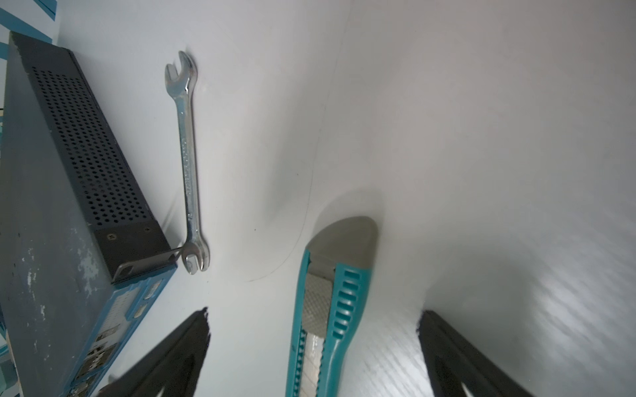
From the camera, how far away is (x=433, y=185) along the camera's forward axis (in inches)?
3.61

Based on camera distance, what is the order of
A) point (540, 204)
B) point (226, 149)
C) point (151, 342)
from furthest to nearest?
1. point (151, 342)
2. point (226, 149)
3. point (540, 204)

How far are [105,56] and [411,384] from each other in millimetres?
354

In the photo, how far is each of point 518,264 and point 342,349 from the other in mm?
82

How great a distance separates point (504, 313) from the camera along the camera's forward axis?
84 millimetres

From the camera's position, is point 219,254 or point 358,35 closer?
point 358,35

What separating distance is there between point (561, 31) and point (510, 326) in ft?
0.313

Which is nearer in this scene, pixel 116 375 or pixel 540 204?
pixel 540 204

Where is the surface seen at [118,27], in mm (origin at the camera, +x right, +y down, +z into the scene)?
(-181, -146, 207)

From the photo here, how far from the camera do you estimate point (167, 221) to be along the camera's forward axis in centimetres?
19.1

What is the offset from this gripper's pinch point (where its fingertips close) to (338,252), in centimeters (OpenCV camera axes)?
(1.1, -2.6, 0.7)

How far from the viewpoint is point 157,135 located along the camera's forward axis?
188mm

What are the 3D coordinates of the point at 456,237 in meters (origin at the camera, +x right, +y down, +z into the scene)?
(0.058, 0.016, 0.089)

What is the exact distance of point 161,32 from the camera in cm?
17.4

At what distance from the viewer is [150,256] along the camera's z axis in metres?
0.163

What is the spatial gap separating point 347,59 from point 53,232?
286mm

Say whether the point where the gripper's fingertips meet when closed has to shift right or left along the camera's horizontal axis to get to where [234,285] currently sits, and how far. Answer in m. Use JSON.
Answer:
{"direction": "left", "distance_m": 0.056}

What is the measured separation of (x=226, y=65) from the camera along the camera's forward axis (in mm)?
143

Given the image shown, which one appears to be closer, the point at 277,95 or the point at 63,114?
the point at 277,95

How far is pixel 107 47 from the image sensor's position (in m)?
0.220

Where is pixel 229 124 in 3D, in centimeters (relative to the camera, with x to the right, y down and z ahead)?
(-5.5, -4.4, 14.6)

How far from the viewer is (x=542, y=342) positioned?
0.079m

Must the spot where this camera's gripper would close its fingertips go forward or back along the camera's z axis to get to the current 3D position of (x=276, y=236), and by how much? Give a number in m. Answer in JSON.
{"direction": "forward", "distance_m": 0.039}

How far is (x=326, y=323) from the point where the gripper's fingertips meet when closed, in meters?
0.016

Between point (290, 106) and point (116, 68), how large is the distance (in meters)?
0.212

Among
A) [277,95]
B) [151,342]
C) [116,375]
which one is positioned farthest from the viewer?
[116,375]

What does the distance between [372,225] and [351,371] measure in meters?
0.077
